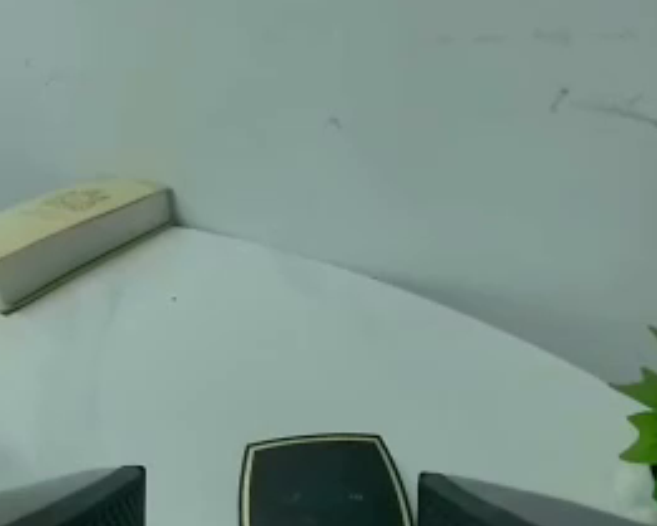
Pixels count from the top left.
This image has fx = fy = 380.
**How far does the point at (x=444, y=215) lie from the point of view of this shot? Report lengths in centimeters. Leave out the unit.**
29.0

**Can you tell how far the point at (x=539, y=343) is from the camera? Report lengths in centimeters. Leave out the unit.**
28.8

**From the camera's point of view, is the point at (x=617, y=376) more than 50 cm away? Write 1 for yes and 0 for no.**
0

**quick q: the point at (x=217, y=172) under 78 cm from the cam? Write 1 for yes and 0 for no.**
1

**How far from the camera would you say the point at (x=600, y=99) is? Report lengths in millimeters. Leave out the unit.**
214

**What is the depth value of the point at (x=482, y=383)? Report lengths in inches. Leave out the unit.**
8.9

